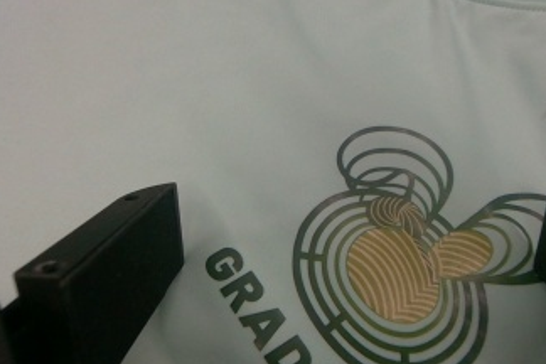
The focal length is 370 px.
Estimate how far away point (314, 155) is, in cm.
10.9
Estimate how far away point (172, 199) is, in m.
0.075
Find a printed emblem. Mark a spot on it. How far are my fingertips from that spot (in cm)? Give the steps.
Where the fingertips would meet: pixel (350, 189), depth: about 11.2 cm
Printed emblem: pixel (395, 268), depth: about 9.3 cm
Forward = object depth - fingertip depth = 9.3 - 11.2 = -1.9 cm
Right of the fingertips: about 1.0 cm
Down from the fingertips: about 1.9 cm
Straight-line distance = sqrt(forward^2 + right^2 + down^2) = sqrt((-1.9)^2 + 1.0^2 + 1.9^2) = 2.9 cm
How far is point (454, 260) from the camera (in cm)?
9.4
